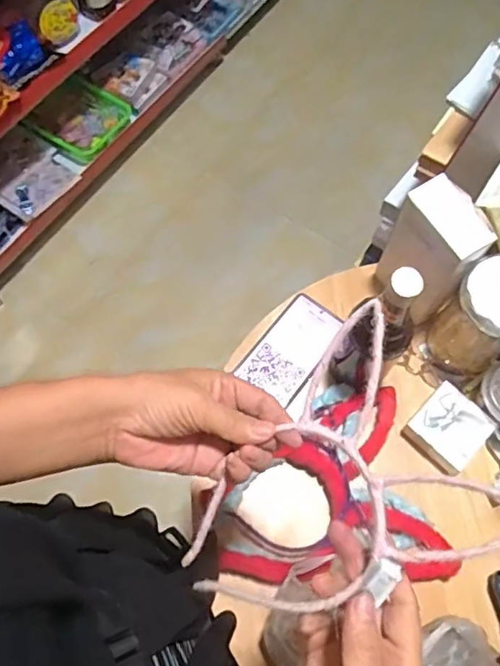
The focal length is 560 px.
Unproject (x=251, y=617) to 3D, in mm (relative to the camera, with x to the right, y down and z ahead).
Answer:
(2, 294, 601)

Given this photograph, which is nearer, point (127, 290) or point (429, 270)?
point (429, 270)

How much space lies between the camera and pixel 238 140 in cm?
162.5

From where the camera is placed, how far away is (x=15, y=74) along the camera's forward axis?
1.204 meters

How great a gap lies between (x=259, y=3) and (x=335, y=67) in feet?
1.213

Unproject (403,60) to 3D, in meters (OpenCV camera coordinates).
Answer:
(0.490, -0.870, 1.738)

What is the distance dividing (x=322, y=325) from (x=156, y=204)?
977 mm

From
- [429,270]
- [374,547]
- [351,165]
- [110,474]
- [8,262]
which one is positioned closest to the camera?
[374,547]

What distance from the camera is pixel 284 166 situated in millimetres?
1611

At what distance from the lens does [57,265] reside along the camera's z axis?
148.6cm

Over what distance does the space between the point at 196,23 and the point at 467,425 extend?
58.17 inches

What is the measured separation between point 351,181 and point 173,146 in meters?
0.521

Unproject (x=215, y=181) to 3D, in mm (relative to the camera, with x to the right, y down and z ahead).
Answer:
(-97, -433, 1583)

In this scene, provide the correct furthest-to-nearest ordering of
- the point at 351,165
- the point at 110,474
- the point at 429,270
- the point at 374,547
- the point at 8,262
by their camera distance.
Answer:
1. the point at 351,165
2. the point at 8,262
3. the point at 110,474
4. the point at 429,270
5. the point at 374,547

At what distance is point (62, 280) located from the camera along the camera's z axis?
58.29 inches

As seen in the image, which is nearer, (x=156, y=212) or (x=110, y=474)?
(x=110, y=474)

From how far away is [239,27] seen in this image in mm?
1732

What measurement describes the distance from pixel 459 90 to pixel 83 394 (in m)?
0.682

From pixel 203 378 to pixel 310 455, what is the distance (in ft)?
0.888

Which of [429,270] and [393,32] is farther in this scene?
[393,32]

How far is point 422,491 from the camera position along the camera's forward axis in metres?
0.654

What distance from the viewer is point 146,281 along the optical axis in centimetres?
148.7

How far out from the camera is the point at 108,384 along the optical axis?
0.385 metres
